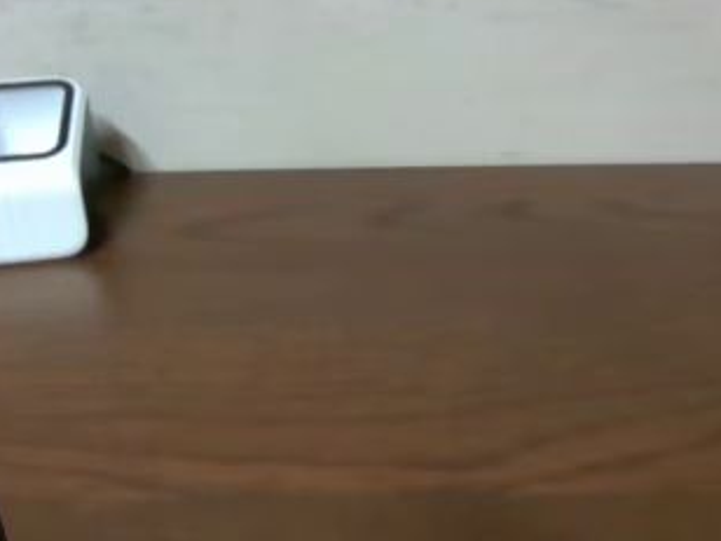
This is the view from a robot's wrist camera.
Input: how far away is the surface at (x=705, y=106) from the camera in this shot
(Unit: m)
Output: 0.581 m
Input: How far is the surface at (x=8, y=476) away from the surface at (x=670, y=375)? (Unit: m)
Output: 0.317 m
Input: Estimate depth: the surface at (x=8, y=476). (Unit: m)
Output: 0.336 m
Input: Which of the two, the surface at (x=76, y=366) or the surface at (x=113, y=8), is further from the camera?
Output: The surface at (x=113, y=8)
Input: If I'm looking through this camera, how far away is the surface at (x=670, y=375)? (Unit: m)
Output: 0.378 m
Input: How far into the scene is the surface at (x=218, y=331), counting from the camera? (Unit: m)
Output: 0.425 m
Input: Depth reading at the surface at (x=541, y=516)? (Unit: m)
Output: 0.304 m
